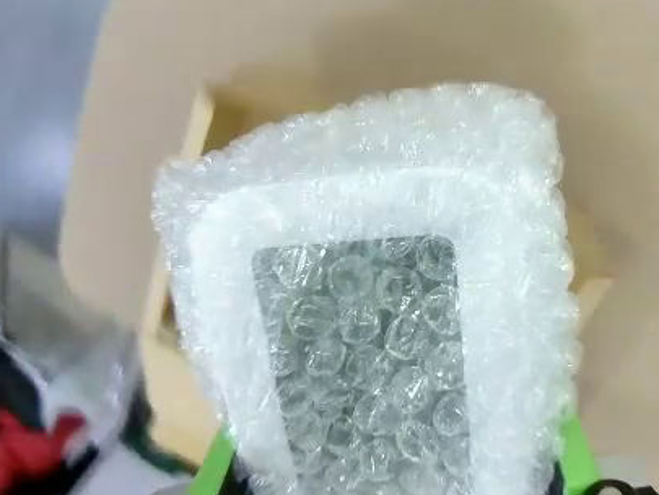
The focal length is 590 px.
Prompt: Camera-wise, the spot at pixel (519, 10) or the spot at pixel (130, 365), which is closer?
Options: the spot at pixel (130, 365) | the spot at pixel (519, 10)
Response: the spot at pixel (519, 10)

Prompt: What's the straight distance from the spot at pixel (132, 347) over to the spot at pixel (130, 365)?
Options: 82 millimeters | 51 millimeters | 131 millimeters | 32 millimeters
Response: 82 millimeters

Prompt: Which is closer: the spot at pixel (609, 179), the spot at pixel (82, 131)?
Options: the spot at pixel (82, 131) | the spot at pixel (609, 179)
Response: the spot at pixel (609, 179)

